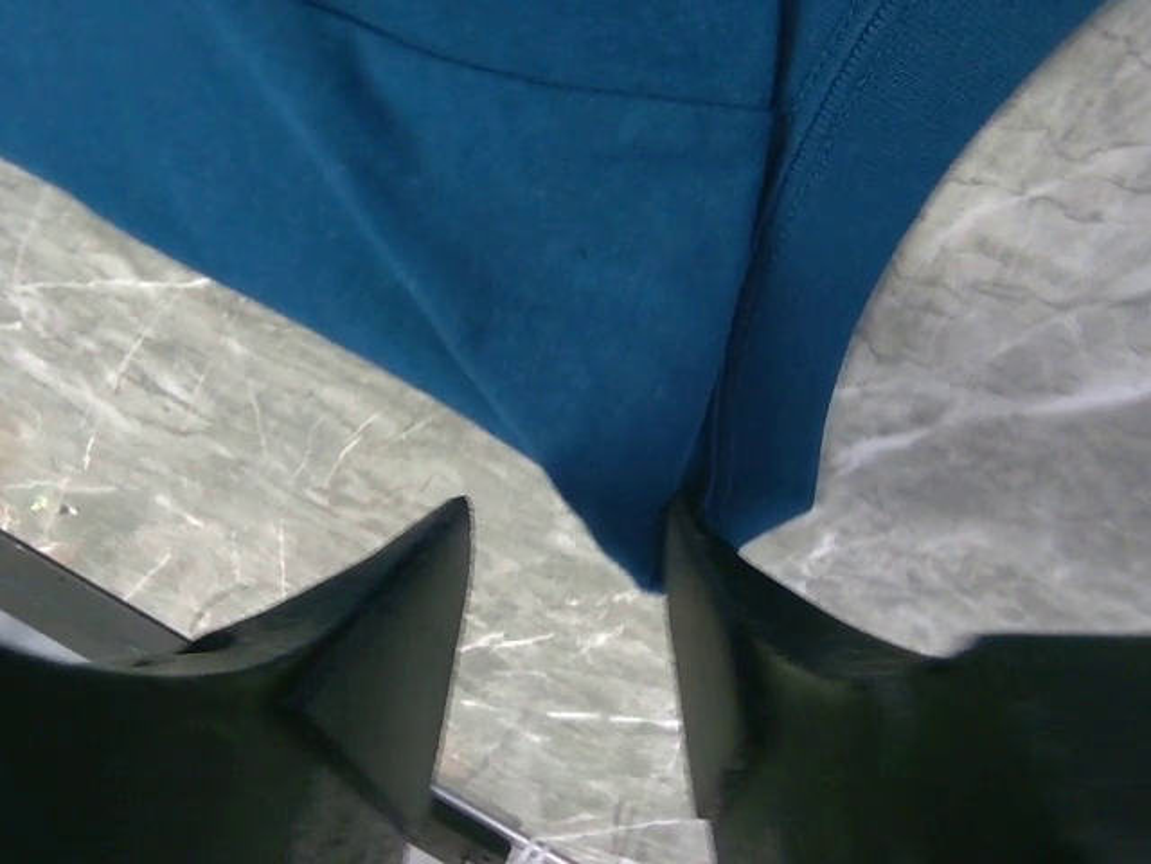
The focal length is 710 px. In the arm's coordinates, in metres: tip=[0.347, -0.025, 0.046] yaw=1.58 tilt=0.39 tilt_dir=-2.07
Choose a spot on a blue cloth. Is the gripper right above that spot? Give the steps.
Blue cloth: pixel (608, 224)
Where the gripper would land: (600, 451)
Gap right in the image ≈ -0.001 m
Gap up in the image ≈ 0.054 m
Image right, in the arm's axes = (cos(yaw), sin(yaw)) = (cos(1.58), sin(1.58)) = (-0.009, 1.000)
Image up, in the arm's axes = (-sin(yaw), cos(yaw)) = (-1.000, -0.009)
Move = gap right * image right + gap up * image up = -0.001 * (-0.009, 1.000) + 0.054 * (-1.000, -0.009) = (-0.054, -0.001) m
New position = tip + move = (0.347, -0.025) + (-0.054, -0.001) = (0.293, -0.026) m
Length of the move = sqrt((-0.054)^2 + (-0.001)^2) = 0.054 m
Lined up (within 0.02 m)? 0.054 >= 0.02, so no
